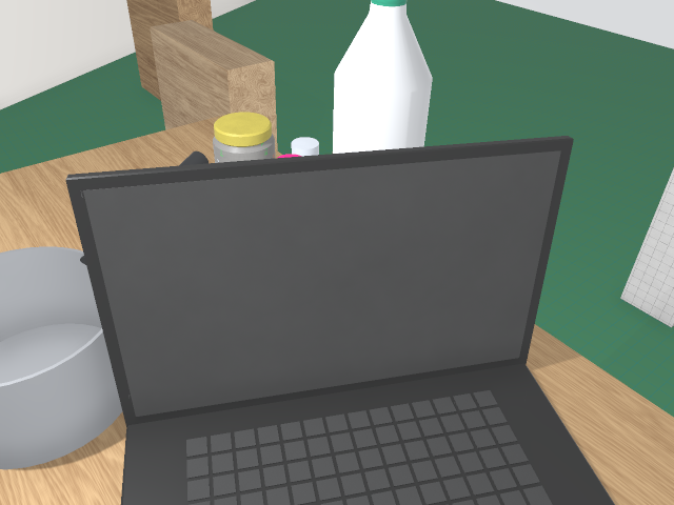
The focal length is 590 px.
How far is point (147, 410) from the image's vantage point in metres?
0.483

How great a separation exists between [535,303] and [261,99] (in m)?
1.466

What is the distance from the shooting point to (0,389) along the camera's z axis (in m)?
0.413

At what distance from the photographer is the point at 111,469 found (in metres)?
0.467

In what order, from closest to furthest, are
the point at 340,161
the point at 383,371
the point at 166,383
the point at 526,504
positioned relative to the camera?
the point at 340,161, the point at 526,504, the point at 166,383, the point at 383,371

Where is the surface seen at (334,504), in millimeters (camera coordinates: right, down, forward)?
(-2, 185, 435)

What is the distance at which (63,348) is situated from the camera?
1.853 feet

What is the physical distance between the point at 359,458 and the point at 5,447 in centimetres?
27.0

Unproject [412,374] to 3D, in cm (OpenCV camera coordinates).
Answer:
(6.7, 10.8, 52.9)

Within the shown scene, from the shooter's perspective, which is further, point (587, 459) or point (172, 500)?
point (587, 459)

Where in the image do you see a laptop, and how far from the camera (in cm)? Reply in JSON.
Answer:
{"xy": [334, 326], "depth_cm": 48.3}

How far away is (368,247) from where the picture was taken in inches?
17.80

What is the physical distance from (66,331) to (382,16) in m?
0.419

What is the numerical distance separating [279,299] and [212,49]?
1587mm

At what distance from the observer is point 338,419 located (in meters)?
0.496

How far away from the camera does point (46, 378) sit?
1.399 feet

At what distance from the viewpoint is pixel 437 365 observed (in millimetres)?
530

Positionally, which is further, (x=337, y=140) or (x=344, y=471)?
(x=337, y=140)
